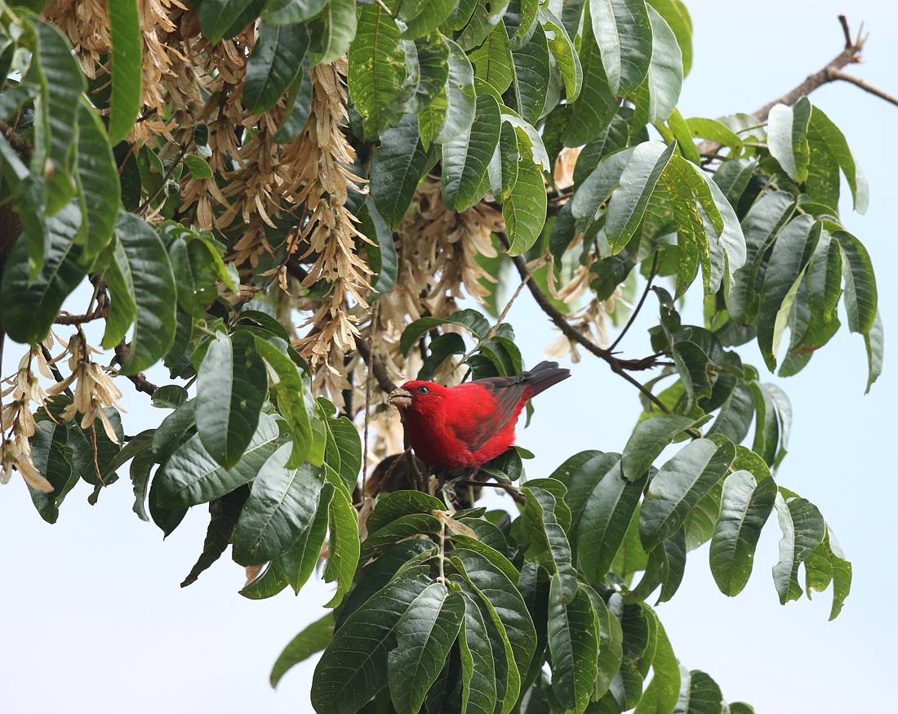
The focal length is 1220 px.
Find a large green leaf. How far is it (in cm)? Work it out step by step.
Pixel: (146, 292)
Opposite edges: (134, 215), (153, 363)
Apparent span = √((153 − 134)² + (363 − 215)²) = 149 px
Real span ≈ 10.5 cm
Distance = focal length × real span / apparent span = 1220 × 10.5 / 149 = 86.0 cm
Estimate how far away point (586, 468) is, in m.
1.246
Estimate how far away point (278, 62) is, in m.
0.903
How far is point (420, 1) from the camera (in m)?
0.900
